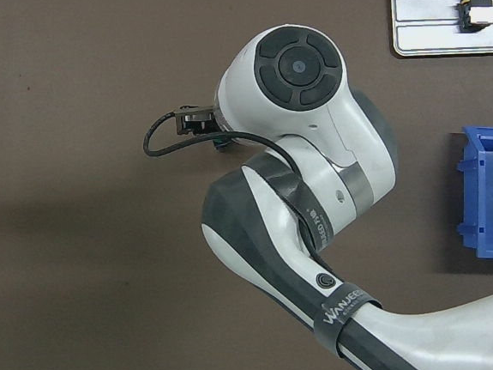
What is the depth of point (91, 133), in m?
0.853
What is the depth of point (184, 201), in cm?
84.7
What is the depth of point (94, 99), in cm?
85.9
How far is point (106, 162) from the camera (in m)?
0.851
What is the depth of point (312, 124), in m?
0.455
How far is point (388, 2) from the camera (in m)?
0.876
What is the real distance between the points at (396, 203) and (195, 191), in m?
0.291
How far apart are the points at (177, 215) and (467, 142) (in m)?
0.423
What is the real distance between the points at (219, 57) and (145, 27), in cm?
11.9
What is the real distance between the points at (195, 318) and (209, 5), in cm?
45.6
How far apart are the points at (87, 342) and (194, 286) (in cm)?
16.9
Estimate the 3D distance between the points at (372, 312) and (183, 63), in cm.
54.3
